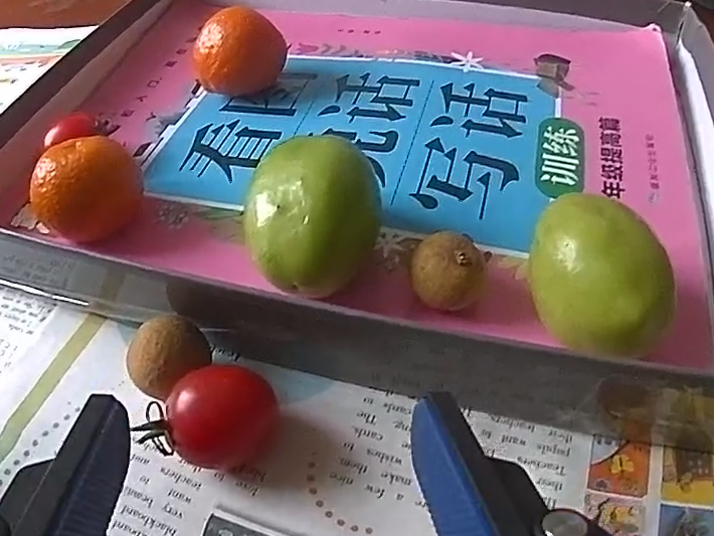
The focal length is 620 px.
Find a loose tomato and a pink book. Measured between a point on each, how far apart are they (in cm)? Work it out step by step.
Loose tomato: pixel (221, 413), depth ≈ 15.7 cm
Pink book: pixel (633, 86), depth ≈ 24.6 cm
Difference across the image ≈ 21.5 cm
Depth difference = 24.6 - 15.7 = 8.9 cm
Total distance = sqrt(difference across the image^2 + depth difference^2) = sqrt(21.5^2 + 8.9^2) = 23.3 cm
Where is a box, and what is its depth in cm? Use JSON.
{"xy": [534, 348], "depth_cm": 13.8}
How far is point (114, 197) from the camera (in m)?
0.218
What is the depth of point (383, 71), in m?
0.283
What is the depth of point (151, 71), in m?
0.320
